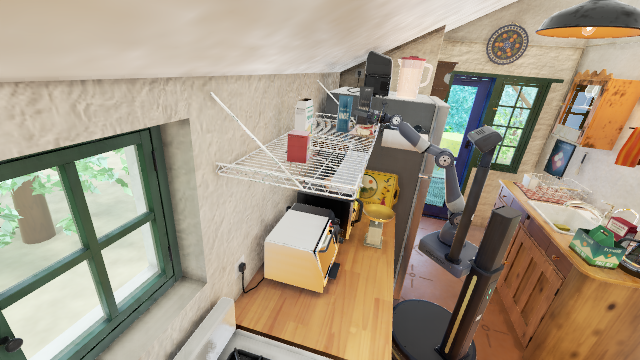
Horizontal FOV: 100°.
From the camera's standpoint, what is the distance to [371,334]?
1.10 m

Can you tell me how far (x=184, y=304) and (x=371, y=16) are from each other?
1106mm

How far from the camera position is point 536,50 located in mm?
2900

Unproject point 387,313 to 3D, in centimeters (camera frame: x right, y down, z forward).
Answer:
(29.9, 59.2, 120.3)

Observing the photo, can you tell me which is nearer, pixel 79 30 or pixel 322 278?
pixel 79 30

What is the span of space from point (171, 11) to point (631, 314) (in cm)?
259.6

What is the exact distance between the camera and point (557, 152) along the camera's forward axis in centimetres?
296.4

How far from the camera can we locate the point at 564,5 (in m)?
2.72

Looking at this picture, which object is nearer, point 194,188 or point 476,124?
point 194,188

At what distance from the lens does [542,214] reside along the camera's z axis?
2.17 meters

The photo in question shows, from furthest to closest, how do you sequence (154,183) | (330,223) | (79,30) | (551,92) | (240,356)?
(551,92), (330,223), (240,356), (154,183), (79,30)

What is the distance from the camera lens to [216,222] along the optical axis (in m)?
0.95

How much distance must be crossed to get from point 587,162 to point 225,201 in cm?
327.9

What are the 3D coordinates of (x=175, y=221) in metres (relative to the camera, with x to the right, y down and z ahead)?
(-0.474, 0.136, 0.889)

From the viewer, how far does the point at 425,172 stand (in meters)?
1.90

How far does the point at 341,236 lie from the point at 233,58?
1228mm

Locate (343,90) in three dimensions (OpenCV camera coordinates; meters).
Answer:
(0.181, -0.691, 2.094)

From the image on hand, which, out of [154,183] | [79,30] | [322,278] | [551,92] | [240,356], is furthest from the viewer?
[551,92]

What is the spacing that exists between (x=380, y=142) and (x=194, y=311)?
4.870 feet

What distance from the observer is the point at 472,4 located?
1.63 metres

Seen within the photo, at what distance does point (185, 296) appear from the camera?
89.8cm

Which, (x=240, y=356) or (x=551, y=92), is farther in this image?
(x=551, y=92)

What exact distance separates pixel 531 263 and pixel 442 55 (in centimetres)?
233.9
